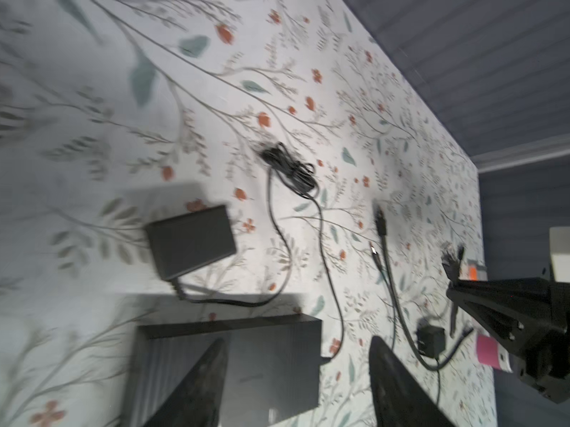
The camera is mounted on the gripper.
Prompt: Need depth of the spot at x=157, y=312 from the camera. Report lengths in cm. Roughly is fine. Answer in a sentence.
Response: It's 16 cm away.

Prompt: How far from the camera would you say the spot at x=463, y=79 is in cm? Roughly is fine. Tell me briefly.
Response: About 49 cm from the camera.

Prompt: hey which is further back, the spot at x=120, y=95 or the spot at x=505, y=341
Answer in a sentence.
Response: I'd go with the spot at x=505, y=341.

